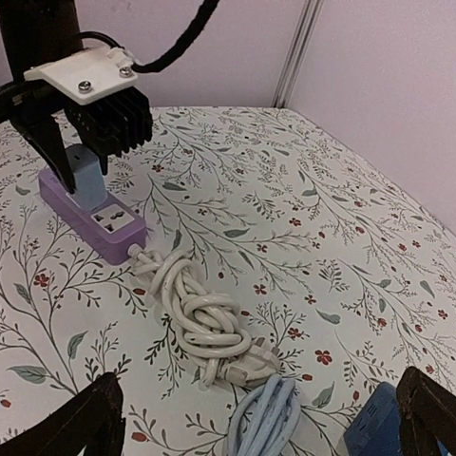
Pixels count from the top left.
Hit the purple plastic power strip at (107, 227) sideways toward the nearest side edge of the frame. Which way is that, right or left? left
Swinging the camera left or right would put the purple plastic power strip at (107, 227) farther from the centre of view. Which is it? right
